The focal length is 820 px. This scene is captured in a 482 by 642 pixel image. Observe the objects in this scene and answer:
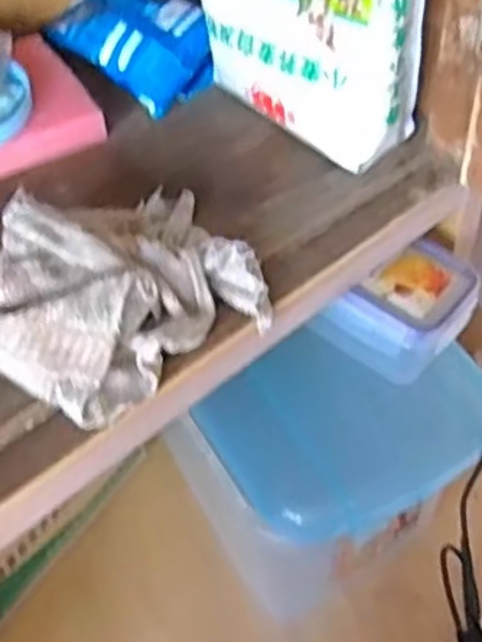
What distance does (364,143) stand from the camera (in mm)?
550

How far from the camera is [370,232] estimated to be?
523 millimetres

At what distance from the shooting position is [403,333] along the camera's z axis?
0.544 metres

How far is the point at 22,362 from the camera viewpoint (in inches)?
17.24

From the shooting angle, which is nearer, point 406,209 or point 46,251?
point 46,251

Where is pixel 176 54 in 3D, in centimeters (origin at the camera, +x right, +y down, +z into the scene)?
(-4.9, -20.4, 61.7)

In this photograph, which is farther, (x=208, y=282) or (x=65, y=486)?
(x=208, y=282)

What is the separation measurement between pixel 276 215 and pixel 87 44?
0.228 meters

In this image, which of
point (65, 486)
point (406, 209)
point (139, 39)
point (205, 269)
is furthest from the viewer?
point (139, 39)

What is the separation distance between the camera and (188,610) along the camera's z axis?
66.9 cm

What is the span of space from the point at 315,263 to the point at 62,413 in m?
0.176

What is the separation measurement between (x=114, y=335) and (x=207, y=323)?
0.056 meters

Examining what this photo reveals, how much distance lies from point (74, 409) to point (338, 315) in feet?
0.681

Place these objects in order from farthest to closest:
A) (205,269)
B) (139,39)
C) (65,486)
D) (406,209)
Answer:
(139,39)
(406,209)
(205,269)
(65,486)

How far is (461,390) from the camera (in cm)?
59.7

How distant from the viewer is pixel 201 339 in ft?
1.530

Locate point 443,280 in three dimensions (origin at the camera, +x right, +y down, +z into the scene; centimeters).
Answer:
(14.1, -2.8, 56.5)

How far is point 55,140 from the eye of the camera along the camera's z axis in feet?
1.906

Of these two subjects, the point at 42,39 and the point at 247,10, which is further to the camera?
the point at 42,39

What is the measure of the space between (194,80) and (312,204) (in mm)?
157

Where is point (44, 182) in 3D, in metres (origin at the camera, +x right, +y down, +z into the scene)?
(-0.136, -0.096, 0.574)

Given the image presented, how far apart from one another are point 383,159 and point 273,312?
0.168m

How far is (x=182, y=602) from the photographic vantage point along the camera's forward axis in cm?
67.4
